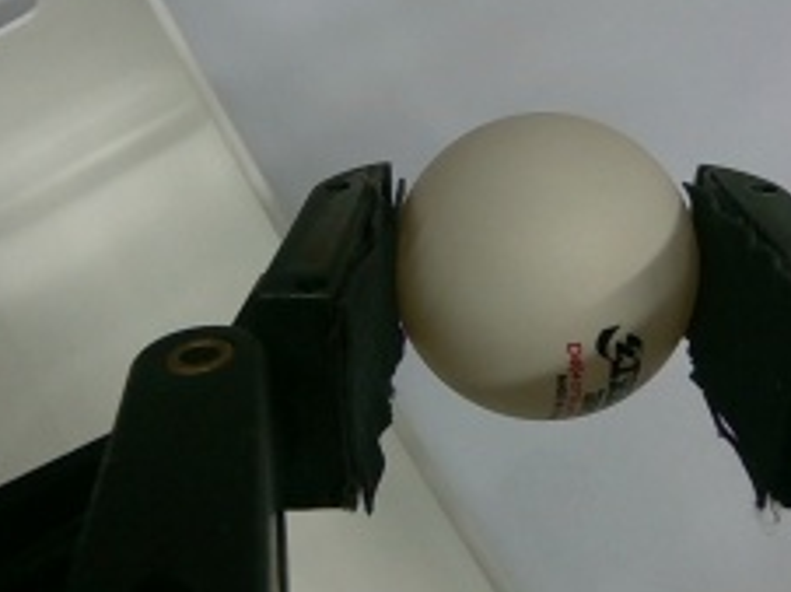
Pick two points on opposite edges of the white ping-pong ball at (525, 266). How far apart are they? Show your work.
Actual size ≈ 3.6 cm
Edges: (400, 266), (694, 266)
Apparent size = 694 − 400 = 294 px
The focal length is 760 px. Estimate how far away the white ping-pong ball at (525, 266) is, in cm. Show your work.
Depth = focal length × actual size / apparent size = 760 × 3.6 / 294 = 9.3 cm
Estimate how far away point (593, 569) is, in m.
0.231
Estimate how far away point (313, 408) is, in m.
0.076
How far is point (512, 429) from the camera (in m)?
0.238
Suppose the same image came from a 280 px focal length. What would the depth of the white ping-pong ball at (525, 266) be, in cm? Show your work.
Depth = focal length × actual size / apparent size = 280 × 3.6 / 294 = 3.4 cm
